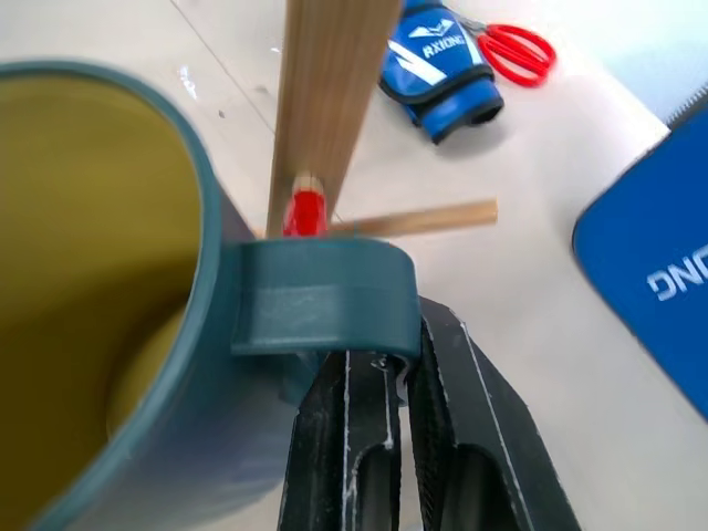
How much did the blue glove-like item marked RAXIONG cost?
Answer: Can't tell from the photo
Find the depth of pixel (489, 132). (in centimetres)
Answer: 35.4 centimetres
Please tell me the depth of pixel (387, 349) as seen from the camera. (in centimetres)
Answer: 6.6 centimetres
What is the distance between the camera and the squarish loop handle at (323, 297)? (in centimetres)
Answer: 6.7 centimetres
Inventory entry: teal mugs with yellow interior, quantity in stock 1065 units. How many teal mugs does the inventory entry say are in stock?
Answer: The entry says 1065 units are in stock.
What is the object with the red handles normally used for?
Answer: Cutting things
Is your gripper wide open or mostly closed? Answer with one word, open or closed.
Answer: Closed
